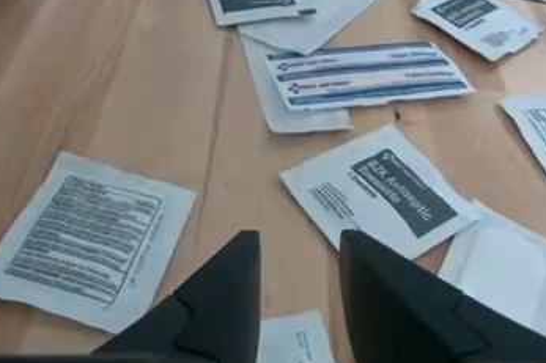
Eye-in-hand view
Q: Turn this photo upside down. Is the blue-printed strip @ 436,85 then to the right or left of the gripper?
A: left
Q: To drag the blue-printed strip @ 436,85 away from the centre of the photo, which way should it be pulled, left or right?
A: right
